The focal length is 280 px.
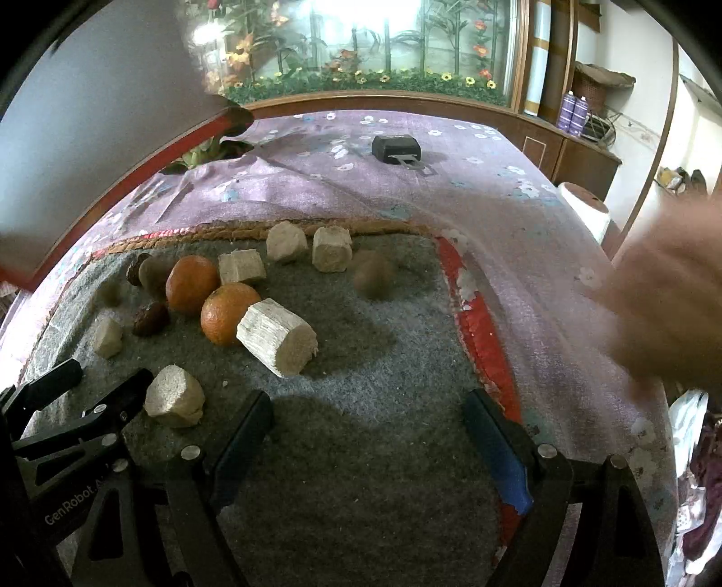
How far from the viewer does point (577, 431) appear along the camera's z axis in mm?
101

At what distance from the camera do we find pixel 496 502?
0.09m

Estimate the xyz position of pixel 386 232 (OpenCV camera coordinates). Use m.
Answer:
(0.014, -0.056, 0.170)

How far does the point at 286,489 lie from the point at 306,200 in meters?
0.21

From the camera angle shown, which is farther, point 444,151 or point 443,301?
point 444,151

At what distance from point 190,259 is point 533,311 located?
0.20 metres

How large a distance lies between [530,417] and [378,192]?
0.21 m

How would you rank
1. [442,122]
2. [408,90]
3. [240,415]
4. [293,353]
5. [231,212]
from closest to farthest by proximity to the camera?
1. [240,415]
2. [293,353]
3. [231,212]
4. [442,122]
5. [408,90]

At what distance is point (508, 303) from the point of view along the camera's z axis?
148 mm

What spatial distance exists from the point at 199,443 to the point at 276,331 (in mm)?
66

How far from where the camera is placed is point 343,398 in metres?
0.12

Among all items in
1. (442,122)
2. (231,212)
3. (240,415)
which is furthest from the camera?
(442,122)

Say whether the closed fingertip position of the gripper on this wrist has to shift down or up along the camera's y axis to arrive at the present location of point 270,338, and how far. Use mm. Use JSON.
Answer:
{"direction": "up", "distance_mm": 29}

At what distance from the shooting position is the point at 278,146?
33.8 centimetres

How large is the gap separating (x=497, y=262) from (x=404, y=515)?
0.527 feet

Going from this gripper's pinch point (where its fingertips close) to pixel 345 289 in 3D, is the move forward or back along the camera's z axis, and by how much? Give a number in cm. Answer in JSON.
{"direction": "forward", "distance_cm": 2.4}

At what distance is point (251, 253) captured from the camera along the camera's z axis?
5.62 inches

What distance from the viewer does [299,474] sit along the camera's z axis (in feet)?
0.32

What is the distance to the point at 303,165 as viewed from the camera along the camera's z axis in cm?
27.9

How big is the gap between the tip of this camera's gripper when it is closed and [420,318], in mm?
48

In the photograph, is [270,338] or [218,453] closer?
[218,453]

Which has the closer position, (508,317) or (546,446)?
(546,446)

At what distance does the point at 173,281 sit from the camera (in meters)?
0.13

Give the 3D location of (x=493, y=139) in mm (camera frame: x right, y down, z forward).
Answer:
(220, -307, 360)

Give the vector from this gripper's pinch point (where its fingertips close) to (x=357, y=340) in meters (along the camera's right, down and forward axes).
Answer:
(-0.004, -0.027, 0.005)

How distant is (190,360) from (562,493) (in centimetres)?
16.7

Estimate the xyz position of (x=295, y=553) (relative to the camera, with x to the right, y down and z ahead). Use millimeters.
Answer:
(-26, 88, 76)
